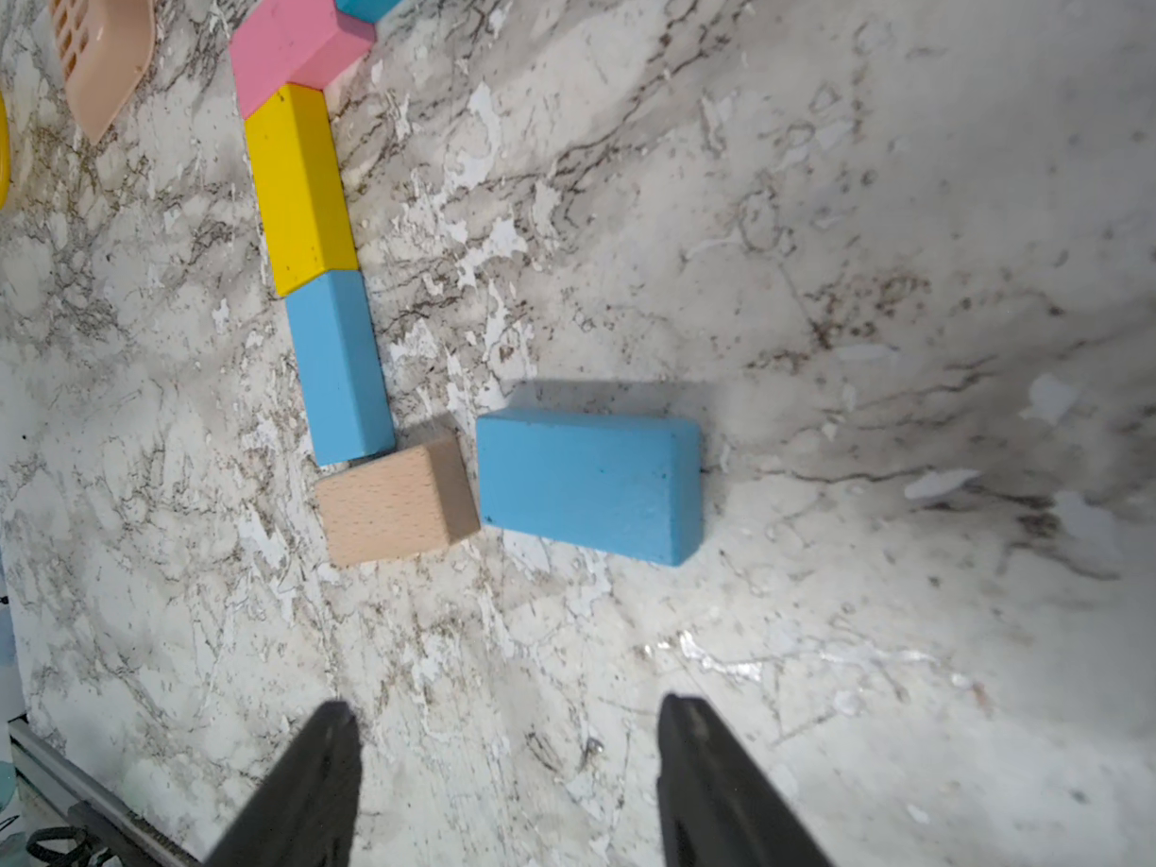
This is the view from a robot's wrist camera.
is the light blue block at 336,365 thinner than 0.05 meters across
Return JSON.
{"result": true}
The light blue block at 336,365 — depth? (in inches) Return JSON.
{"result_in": 8.2}
